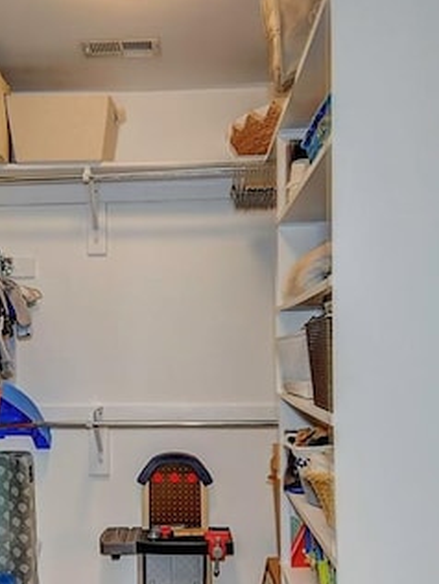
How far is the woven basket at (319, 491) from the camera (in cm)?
140.2
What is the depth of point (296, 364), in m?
1.906
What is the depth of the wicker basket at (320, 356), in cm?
144.5
